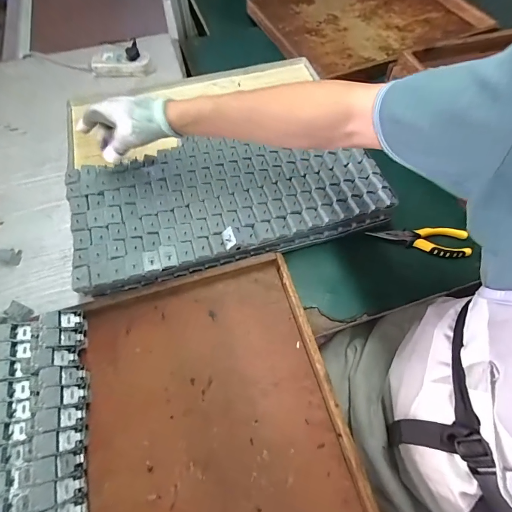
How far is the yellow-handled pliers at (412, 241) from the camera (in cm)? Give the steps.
Edges: (365, 232), (463, 240)
Real size across the line of sight ≈ 16.0 cm
Size in the image = √((463 - 365)² + (240 - 232)²) = 98 px
Focal length ≈ 320 px
Distance from the camera = focal length · real size / size in the image = 320 · 16.0 / 98 = 52.2 cm
